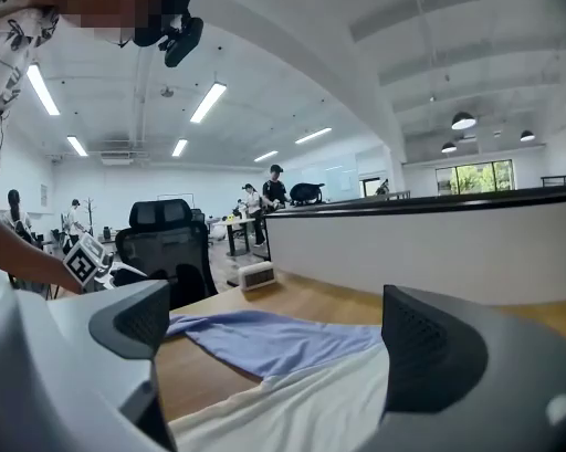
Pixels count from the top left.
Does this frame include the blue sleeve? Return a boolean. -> true
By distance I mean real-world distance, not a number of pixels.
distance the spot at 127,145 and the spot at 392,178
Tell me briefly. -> Looks like 7.84 m.
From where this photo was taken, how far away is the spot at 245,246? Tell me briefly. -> About 3.99 m.
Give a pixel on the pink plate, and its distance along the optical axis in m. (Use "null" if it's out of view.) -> null
